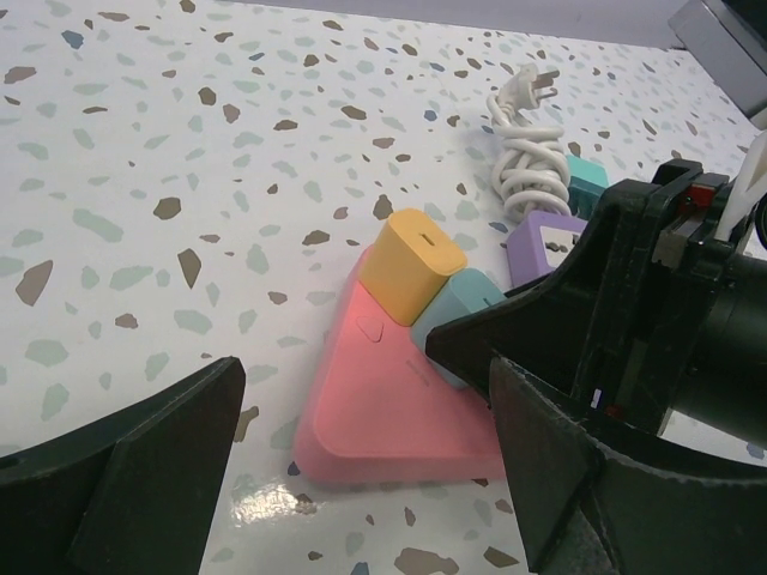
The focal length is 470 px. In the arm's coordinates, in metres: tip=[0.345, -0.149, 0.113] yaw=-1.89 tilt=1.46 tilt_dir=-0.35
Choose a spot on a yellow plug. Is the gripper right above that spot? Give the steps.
Yellow plug: pixel (415, 262)
Where the gripper would land: (335, 426)
Gap right in the image ≈ 0.028 m
Gap up in the image ≈ 0.069 m
Image right, in the arm's axes = (cos(yaw), sin(yaw)) = (cos(-1.89), sin(-1.89)) = (-0.314, -0.949)
Image up, in the arm's axes = (-sin(yaw), cos(yaw)) = (0.949, -0.314)
Move = gap right × image right + gap up × image up = 0.028 × (-0.314, -0.949) + 0.069 × (0.949, -0.314) = (0.057, -0.048) m
Goal = tip + move = (0.345, -0.149) + (0.057, -0.048) = (0.402, -0.197) m
Distance to move = √(0.057² + (-0.048)²) = 0.075 m
Lined up (within 0.02 m)? 0.075 ≥ 0.02, so no
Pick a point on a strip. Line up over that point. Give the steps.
Strip: pixel (384, 401)
Where the gripper would land: (335, 426)
Gap right in the image ≈ 0.022 m
Gap up in the image ≈ 0.016 m
Image right, in the arm's axes = (cos(yaw), sin(yaw)) = (cos(-1.89), sin(-1.89)) = (-0.314, -0.949)
Image up, in the arm's axes = (-sin(yaw), cos(yaw)) = (0.949, -0.314)
Move = gap right × image right + gap up × image up = 0.022 × (-0.314, -0.949) + 0.016 × (0.949, -0.314) = (0.008, -0.026) m
Goal = tip + move = (0.345, -0.149) + (0.008, -0.026) = (0.353, -0.175) m
Distance to move = √(0.008² + (-0.026)²) = 0.027 m
Lined up before moving (within 0.02 m)? 0.027 ≥ 0.02, so no
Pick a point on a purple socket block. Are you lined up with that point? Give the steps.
Purple socket block: pixel (545, 241)
Where the gripper would land: (335, 426)
Gap right in the image ≈ 0.135 m
Gap up in the image ≈ 0.140 m
Image right, in the arm's axes = (cos(yaw), sin(yaw)) = (cos(-1.89), sin(-1.89)) = (-0.314, -0.949)
Image up, in the arm's axes = (-sin(yaw), cos(yaw)) = (0.949, -0.314)
Move = gap right × image right + gap up × image up = 0.135 × (-0.314, -0.949) + 0.140 × (0.949, -0.314) = (0.090, -0.172) m
Goal = tip + move = (0.345, -0.149) + (0.090, -0.172) = (0.435, -0.321) m
Distance to move = √(0.090² + (-0.172)²) = 0.194 m
Lined up (within 0.02 m)? 0.194 ≥ 0.02, so no
